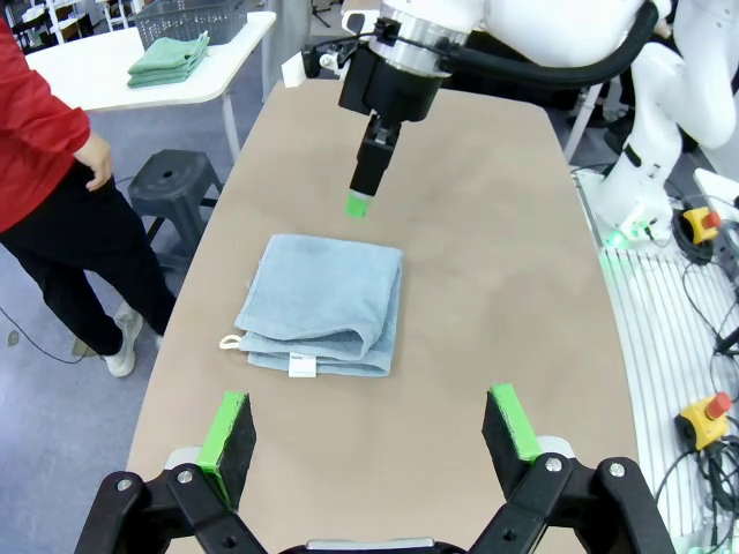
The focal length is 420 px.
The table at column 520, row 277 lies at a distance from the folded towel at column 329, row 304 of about ten inches.
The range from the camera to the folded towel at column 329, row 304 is twenty inches.
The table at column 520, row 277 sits twenty-two inches from the camera.
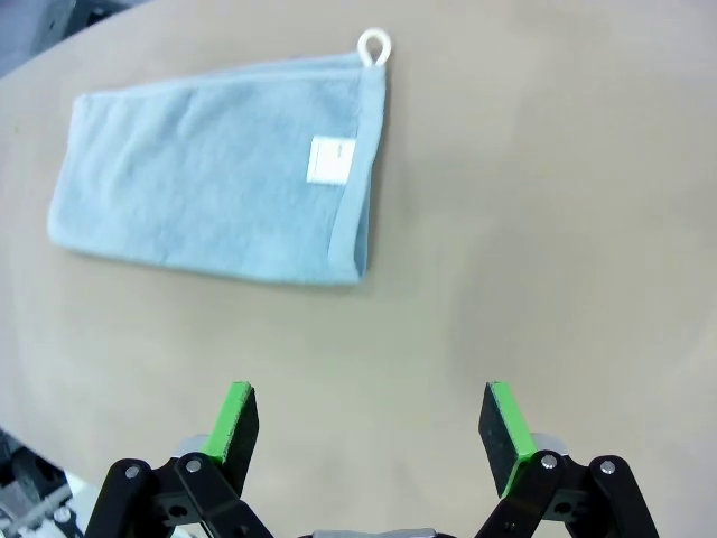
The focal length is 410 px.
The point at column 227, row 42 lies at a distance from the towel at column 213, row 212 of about six inches.
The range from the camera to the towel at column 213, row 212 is thirteen inches.
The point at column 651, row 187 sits nine inches from the camera.
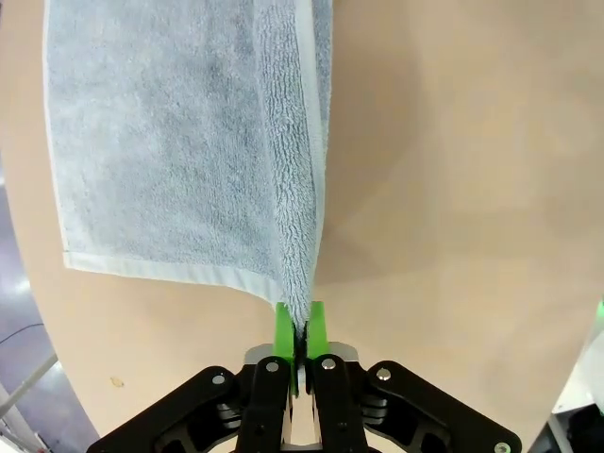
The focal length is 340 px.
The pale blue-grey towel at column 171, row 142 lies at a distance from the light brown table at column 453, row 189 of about eight inches.
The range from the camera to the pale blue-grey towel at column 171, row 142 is nine inches.
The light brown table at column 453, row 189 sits eight inches from the camera.
